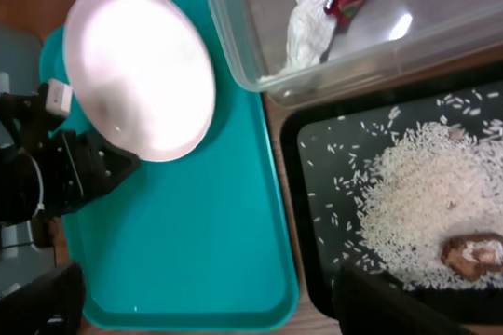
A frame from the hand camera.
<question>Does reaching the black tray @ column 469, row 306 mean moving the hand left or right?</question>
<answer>Right.</answer>
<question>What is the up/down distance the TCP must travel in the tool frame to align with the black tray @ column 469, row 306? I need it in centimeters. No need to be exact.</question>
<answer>Down 14 cm.</answer>
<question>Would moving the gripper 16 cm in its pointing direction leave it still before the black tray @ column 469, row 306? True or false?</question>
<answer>False.</answer>
